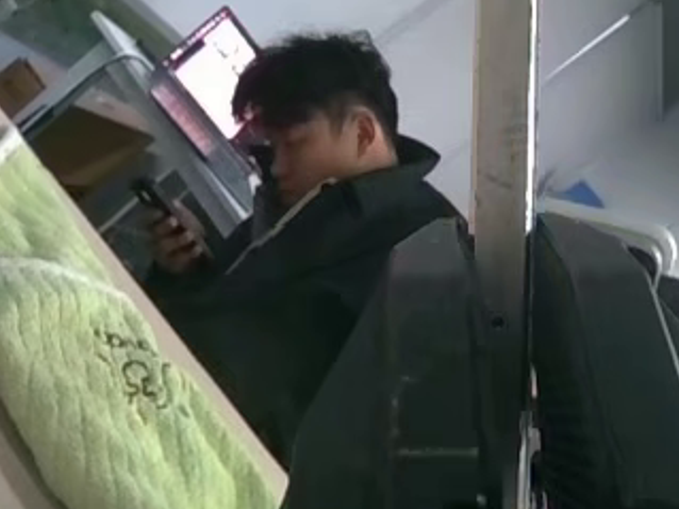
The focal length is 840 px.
<question>Report the point-to-point distance between the spot at pixel (524, 360) and the phone seen at (505, 86). Answer in inches.</question>
<answer>1.1 inches.</answer>
<question>The spot at pixel (116, 294) and the spot at pixel (371, 316): distance, in inches?</question>
<answer>15.9 inches.</answer>
<question>what is distance of the spot at pixel (116, 294) to the camera
Answer in inches.</question>
<answer>18.2 inches.</answer>
<question>The spot at pixel (73, 401) is how far from the camera, in inches?</question>
<answer>14.8 inches.</answer>
